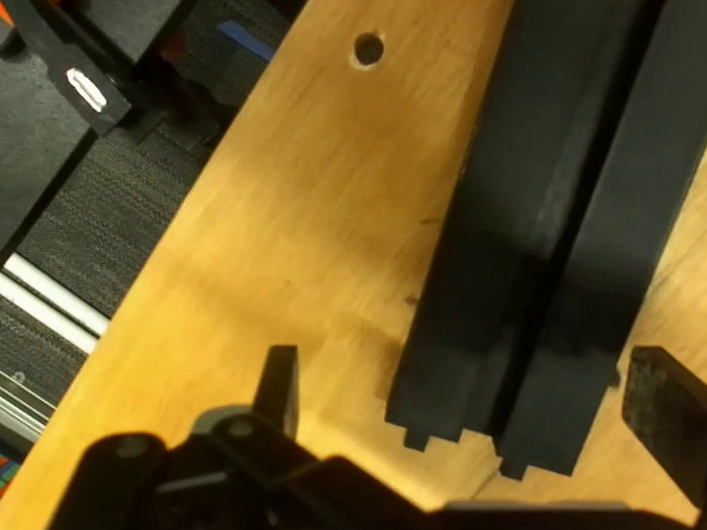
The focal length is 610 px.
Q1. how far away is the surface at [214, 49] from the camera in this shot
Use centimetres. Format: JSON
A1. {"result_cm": 108.4}

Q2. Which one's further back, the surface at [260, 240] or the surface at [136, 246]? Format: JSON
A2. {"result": "surface at [136, 246]"}

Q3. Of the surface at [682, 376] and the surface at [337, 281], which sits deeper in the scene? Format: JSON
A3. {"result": "surface at [337, 281]"}

